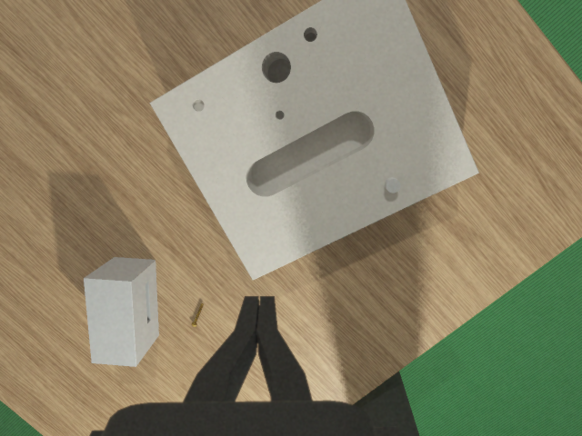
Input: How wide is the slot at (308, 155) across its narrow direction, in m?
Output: 0.030 m
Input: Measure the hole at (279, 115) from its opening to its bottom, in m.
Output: 0.007 m
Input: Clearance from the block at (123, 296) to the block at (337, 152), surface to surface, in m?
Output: 0.094 m
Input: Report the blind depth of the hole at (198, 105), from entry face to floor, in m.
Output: 0.003 m
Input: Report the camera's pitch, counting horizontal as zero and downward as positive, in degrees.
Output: 75 deg
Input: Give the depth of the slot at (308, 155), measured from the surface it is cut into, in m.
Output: 0.025 m
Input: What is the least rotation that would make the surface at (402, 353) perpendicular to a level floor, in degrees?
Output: 90 deg
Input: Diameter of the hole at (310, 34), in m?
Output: 0.010 m
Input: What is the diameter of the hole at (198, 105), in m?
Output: 0.009 m
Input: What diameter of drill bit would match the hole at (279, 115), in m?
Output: 0.007 m
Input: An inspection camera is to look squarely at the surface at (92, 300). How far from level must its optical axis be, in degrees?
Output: 90 deg
